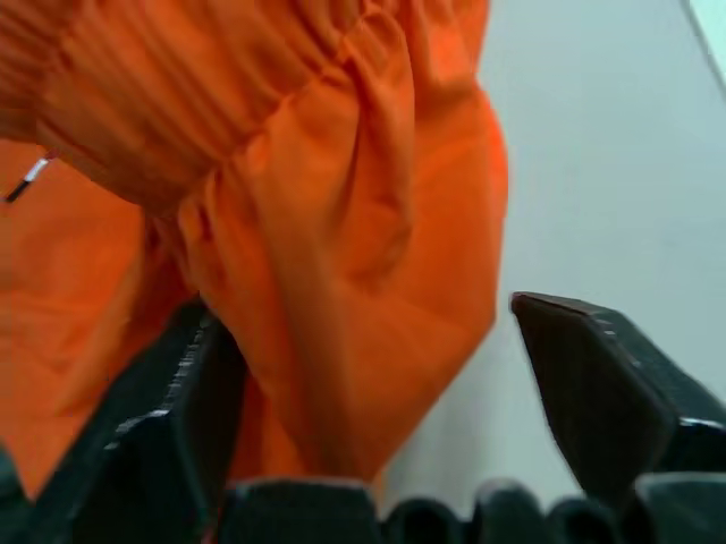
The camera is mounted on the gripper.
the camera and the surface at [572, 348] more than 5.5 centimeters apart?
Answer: Yes.
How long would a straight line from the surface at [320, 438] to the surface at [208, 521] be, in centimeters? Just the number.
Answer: 2.2
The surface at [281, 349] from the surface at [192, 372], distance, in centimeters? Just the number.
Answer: 1.5
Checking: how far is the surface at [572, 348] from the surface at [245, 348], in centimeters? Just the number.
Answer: 5.6
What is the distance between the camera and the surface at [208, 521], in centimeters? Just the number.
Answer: 6.4
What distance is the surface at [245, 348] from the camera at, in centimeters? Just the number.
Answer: 7.3
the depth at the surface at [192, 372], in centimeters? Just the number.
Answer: 6.3
